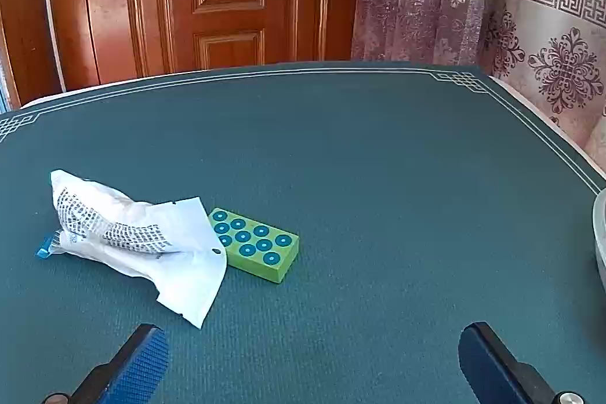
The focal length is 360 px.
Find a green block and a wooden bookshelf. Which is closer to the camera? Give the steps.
Green block: pixel (262, 250), depth ≈ 20.4 cm
Wooden bookshelf: pixel (24, 75), depth ≈ 59.5 cm
Comparison: 20.4 < 59.5
Closer to the camera: green block
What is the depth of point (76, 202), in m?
0.177
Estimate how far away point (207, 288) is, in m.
0.196
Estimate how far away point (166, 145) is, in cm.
30.5
